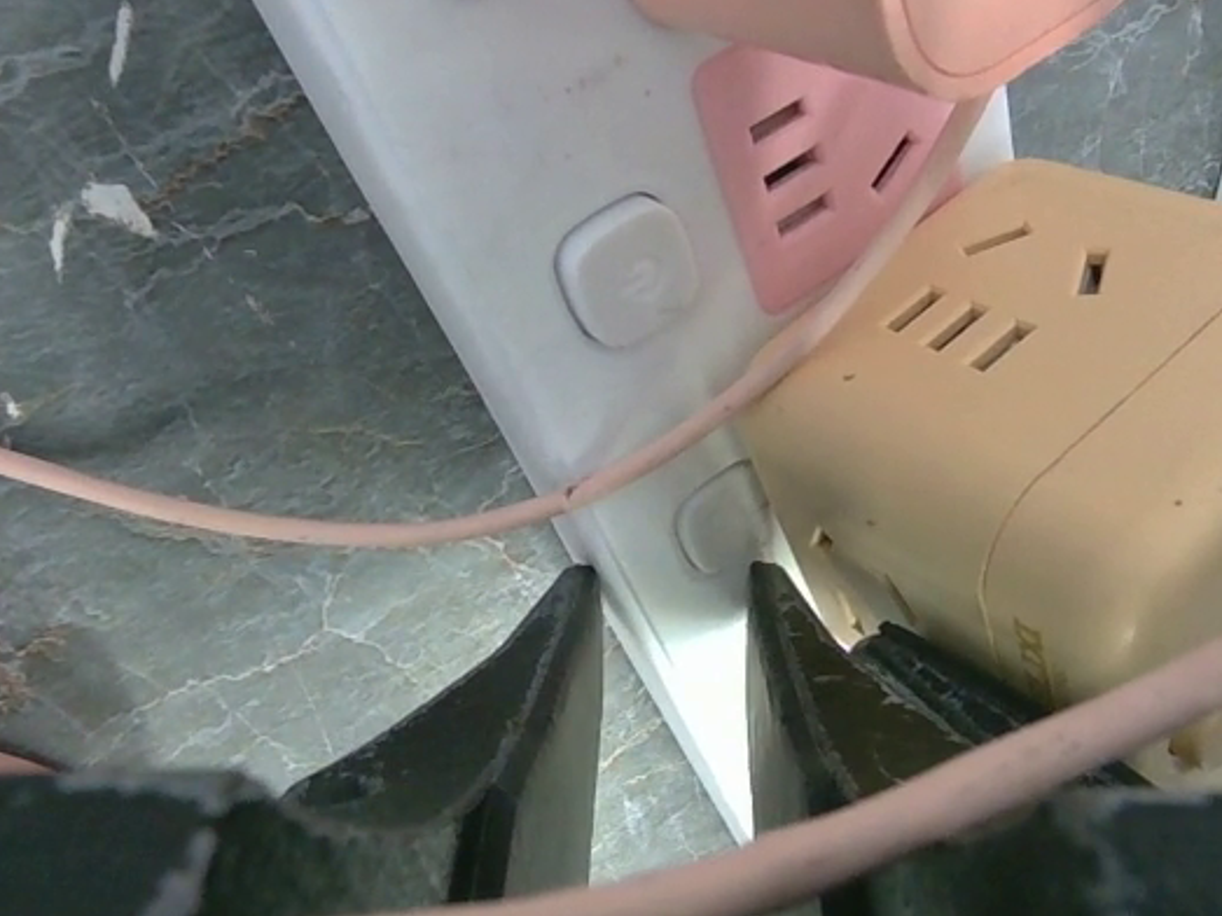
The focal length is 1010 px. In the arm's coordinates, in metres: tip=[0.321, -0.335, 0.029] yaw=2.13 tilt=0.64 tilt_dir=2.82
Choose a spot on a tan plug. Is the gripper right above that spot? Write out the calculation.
Tan plug: at (1108, 421)
Where the gripper would land: (669, 587)
Error right in the picture ≈ 0.020 m
Error up in the picture ≈ 0.044 m
Picture right, in the arm's axes = (cos(yaw), sin(yaw)) = (cos(2.13), sin(2.13)) = (-0.531, 0.848)
Picture up, in the arm's axes = (-sin(yaw), cos(yaw)) = (-0.848, -0.531)
Move = error right × picture right + error up × picture up = 0.020 × (-0.531, 0.848) + 0.044 × (-0.848, -0.531) = (-0.048, -0.006) m
Goal = tip + move = (0.321, -0.335) + (-0.048, -0.006) = (0.273, -0.341) m
Length of the move = √((-0.048)² + (-0.006)²) = 0.048 m
Lined up (within 0.02 m)? 0.048 ≥ 0.02, so no
